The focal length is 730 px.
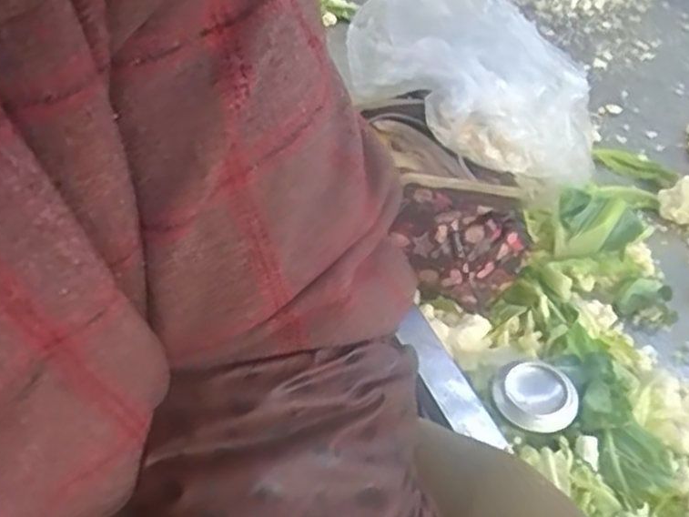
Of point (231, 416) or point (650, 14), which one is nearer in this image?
point (231, 416)

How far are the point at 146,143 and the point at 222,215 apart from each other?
0.038 metres

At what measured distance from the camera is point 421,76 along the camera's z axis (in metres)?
0.722

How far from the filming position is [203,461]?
0.918ft

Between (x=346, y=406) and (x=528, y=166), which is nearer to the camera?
(x=346, y=406)

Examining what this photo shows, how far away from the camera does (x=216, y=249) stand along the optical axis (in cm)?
25.2

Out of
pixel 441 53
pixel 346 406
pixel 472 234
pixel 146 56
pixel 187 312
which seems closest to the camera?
pixel 146 56

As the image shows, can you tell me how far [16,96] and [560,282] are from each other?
58.7cm

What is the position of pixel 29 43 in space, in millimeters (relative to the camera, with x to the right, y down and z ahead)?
(-71, -48, 164)

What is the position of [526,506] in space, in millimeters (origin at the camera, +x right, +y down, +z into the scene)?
(86, 117, 341)

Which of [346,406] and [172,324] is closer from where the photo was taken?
[172,324]

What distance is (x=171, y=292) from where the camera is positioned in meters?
0.254

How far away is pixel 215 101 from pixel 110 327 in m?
0.073

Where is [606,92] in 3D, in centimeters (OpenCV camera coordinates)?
(39.2, -24.8, 107.8)

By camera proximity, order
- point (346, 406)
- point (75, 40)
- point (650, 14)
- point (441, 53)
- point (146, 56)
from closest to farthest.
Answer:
point (75, 40) → point (146, 56) → point (346, 406) → point (441, 53) → point (650, 14)

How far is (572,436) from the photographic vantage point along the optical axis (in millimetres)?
541

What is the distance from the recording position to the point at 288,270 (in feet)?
0.884

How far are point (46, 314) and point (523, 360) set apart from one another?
45.2cm

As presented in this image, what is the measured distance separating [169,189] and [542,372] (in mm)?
414

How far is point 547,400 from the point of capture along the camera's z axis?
0.545 m

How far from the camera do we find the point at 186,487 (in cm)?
27.8

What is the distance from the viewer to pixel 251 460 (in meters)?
0.278
